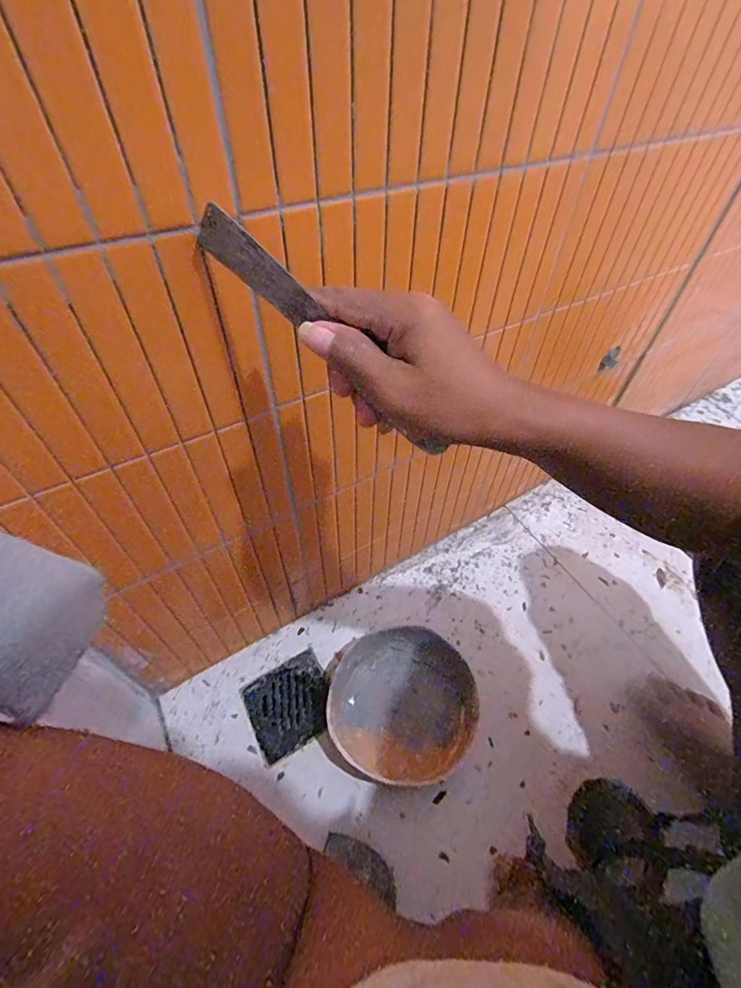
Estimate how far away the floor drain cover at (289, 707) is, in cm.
62.9
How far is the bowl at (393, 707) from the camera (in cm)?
61.0
